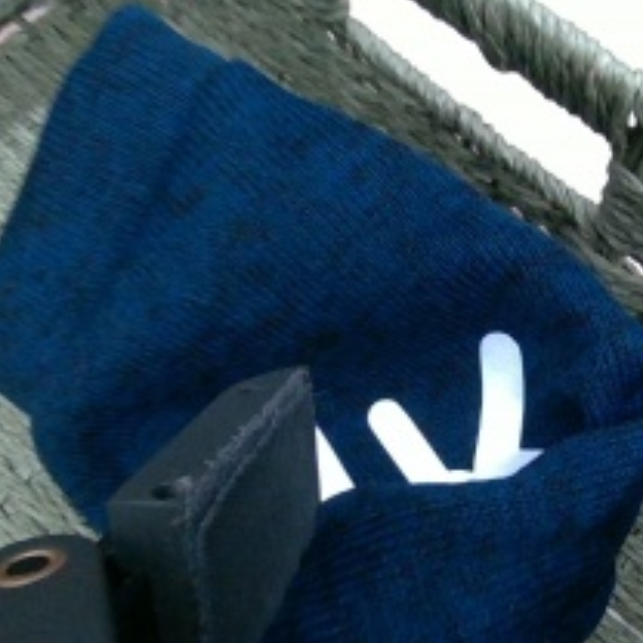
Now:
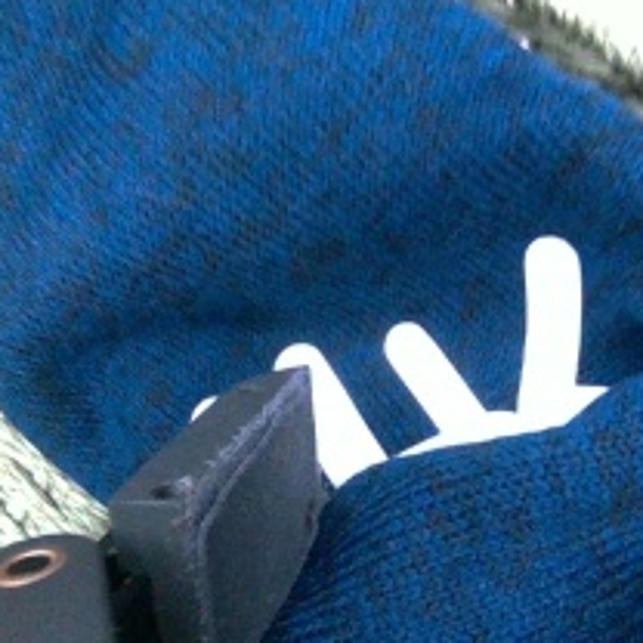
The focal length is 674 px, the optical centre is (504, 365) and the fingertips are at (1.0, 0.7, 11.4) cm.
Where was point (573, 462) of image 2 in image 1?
[530, 499]
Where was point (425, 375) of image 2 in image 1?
[399, 440]
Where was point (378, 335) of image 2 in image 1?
[363, 408]
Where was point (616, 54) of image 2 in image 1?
[554, 194]
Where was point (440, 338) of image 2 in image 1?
[412, 411]
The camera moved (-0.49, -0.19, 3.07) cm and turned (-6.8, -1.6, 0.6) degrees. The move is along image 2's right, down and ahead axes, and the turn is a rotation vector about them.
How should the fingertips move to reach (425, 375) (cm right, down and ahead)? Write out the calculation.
Match in image 1: (399, 440)
Lens distortion: small, but the point shifts too little to triangulate reliably
Depth by eye ≈ 12.7 cm
Right of the camera = (x - centre x) · depth / focal length = (425 - 504) · 12.7 / 674 = -1.5 cm
Down from the camera = (y - centre y) · depth / focal length = (375 - 365) · 12.7 / 674 = 0.2 cm
From the fingertips = (right, down, depth) - fingertips = (-1.5, 0.2, 12.7) - (1.0, 0.7, 11.4) = (-2.5, -0.5, 1.3) cm
Between the fingers? maybe
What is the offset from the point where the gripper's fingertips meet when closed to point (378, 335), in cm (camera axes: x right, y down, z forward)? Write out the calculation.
Match in image 1: (363, 408)
Lens distortion: small
With the camera's turn undone = (363, 408) rotated by (6.8, 1.6, -0.6) degrees = (383, 329)
Parallax in y = 329 - 335 = -6 px, too small to triangulate
Depth by eye ≈ 13.0 cm
Right of the camera = (x - centre x) · depth / focal length = (378 - 504) · 13.0 / 674 = -2.4 cm
Down from the camera = (y - centre y) · depth / focal length = (335 - 365) · 13.0 / 674 = -0.6 cm
From the fingertips = (right, down, depth) - fingertips = (-2.4, -0.6, 13.0) - (1.0, 0.7, 11.4) = (-3.4, -1.3, 1.6) cm
Between the fingers? no
